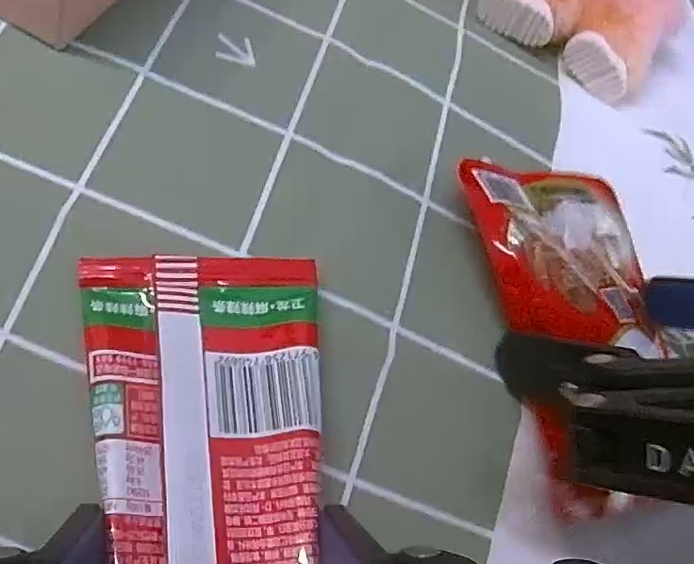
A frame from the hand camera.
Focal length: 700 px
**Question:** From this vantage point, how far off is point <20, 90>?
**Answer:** Approximately 179 millimeters.

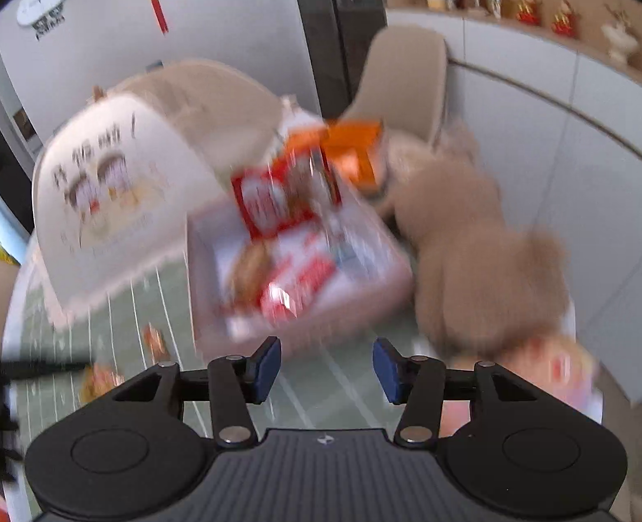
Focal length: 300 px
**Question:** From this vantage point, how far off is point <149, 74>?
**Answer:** Approximately 480 millimeters.

